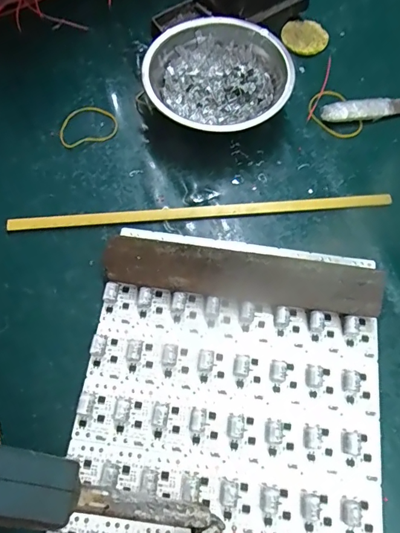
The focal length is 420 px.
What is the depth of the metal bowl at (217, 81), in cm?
37.3
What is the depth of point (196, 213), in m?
0.337
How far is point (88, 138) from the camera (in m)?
0.374
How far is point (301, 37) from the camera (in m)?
0.421
